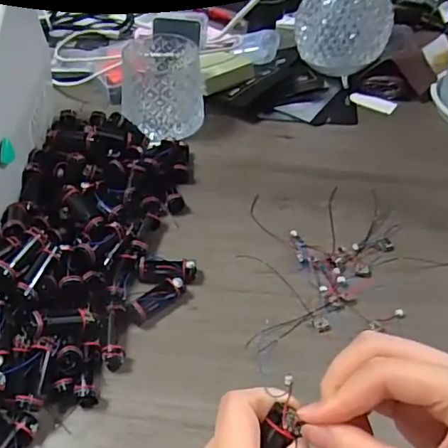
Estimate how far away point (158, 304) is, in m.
0.407
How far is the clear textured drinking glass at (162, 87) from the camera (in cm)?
56.7
